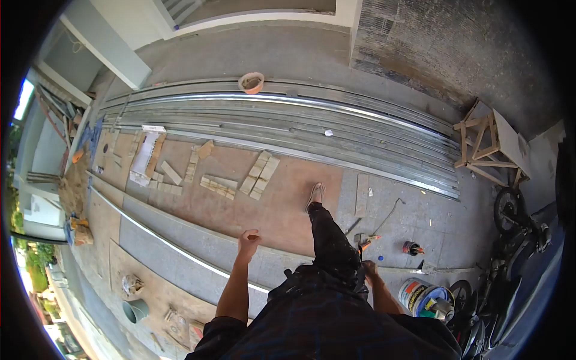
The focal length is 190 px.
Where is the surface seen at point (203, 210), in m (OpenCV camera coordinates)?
(-0.720, 0.226, 1.434)

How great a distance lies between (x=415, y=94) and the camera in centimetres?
138.1

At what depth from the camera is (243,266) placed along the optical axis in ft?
1.65

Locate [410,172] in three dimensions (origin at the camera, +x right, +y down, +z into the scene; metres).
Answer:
(1.000, -0.099, 1.291)

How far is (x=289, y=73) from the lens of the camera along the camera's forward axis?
63.16 inches

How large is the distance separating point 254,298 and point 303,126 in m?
1.48

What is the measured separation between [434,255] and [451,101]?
1.56 m

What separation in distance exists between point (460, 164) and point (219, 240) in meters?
2.25

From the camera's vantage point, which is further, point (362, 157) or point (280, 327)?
point (362, 157)

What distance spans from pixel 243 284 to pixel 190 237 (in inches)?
48.23

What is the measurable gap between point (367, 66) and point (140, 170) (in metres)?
2.61

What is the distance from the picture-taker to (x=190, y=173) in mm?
1495

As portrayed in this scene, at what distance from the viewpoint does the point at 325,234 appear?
0.72 metres

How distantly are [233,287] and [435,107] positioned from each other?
2.17m

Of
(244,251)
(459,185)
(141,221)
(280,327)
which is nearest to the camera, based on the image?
(280,327)

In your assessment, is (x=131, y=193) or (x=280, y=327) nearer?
(x=280, y=327)

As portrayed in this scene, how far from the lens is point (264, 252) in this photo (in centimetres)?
133.5

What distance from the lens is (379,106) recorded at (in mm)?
1351

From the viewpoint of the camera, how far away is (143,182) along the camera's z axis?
151.5 cm

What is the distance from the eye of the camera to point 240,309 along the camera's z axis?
36.5cm

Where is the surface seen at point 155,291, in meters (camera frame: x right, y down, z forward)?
(-1.404, 1.124, 1.299)

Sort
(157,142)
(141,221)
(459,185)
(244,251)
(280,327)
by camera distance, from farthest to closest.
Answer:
(157,142) > (141,221) > (459,185) > (244,251) > (280,327)
